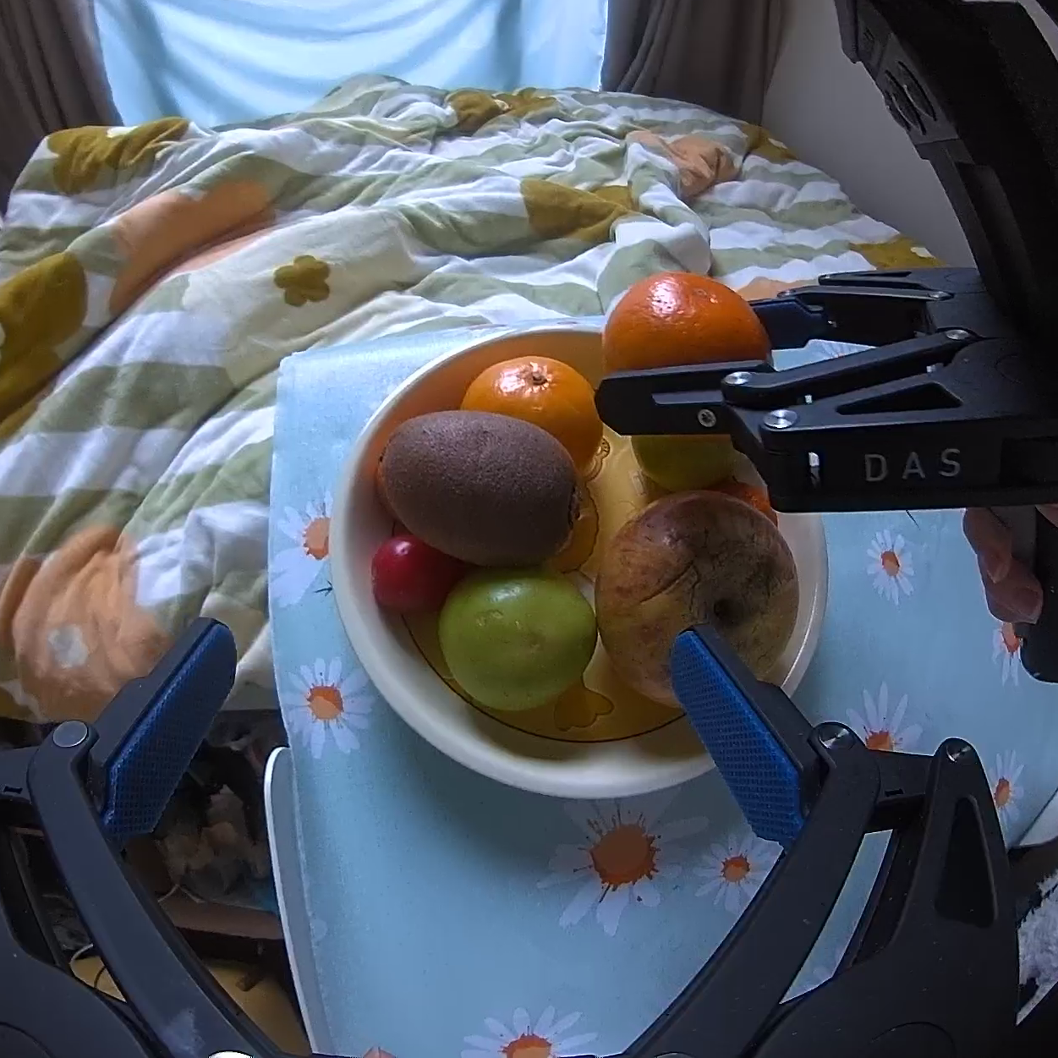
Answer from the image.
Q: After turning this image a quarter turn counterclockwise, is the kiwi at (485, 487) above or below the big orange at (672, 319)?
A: below
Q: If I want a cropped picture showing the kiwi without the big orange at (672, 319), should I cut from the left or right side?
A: right
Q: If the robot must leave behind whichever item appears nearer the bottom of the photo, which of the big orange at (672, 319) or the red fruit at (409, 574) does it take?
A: the big orange
